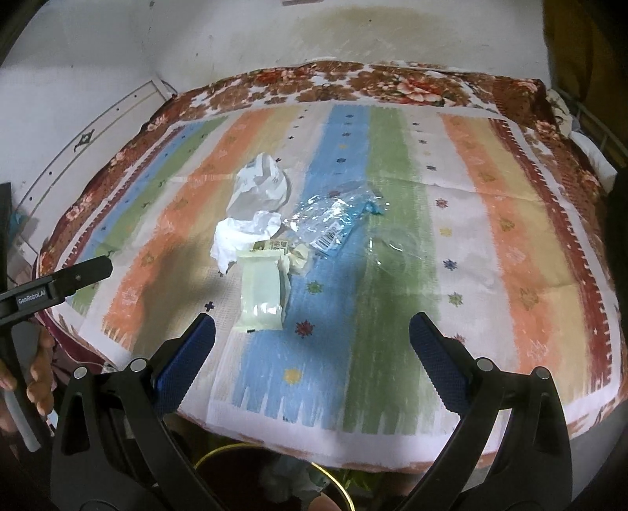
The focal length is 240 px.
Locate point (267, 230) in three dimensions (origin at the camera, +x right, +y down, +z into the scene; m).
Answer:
(-0.060, -0.027, 0.335)

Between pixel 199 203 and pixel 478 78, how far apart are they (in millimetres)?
1140

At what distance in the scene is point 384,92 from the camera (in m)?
0.70

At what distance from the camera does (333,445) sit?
0.19 metres

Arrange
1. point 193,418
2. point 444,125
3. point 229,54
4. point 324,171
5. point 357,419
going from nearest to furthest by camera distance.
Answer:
point 357,419, point 193,418, point 324,171, point 444,125, point 229,54

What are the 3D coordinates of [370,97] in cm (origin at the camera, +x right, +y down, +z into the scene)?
(20.6, -52.3, 69.9)

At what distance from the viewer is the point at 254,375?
24.7 cm

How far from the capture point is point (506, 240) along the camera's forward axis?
0.31 meters

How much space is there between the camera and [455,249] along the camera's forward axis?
0.32m

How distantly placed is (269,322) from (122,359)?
0.912 ft

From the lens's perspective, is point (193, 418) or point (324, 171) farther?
point (324, 171)

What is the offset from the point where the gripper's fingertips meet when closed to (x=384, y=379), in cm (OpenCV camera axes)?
(7.9, 10.6, 10.0)

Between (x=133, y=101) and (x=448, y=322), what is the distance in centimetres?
157.1

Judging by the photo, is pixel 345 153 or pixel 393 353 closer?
pixel 393 353

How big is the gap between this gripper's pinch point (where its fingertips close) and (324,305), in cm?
17.1

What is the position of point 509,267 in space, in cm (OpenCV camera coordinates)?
(30.8, 2.8, 27.9)

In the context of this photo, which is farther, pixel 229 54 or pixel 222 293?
pixel 229 54

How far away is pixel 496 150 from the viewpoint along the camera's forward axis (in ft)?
1.51

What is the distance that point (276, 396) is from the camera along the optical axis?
230 mm

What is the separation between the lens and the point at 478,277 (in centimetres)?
28.4

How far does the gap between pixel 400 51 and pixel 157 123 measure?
3.877ft

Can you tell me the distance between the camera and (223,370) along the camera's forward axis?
0.831 ft

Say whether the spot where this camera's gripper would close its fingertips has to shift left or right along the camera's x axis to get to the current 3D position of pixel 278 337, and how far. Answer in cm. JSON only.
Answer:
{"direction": "left", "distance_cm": 4.0}

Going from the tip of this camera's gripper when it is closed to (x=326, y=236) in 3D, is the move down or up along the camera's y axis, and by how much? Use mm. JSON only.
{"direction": "up", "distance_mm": 53}

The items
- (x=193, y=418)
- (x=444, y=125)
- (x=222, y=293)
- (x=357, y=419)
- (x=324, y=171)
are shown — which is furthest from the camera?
(x=444, y=125)

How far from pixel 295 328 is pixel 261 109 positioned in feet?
2.53

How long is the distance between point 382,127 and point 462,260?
41.6cm
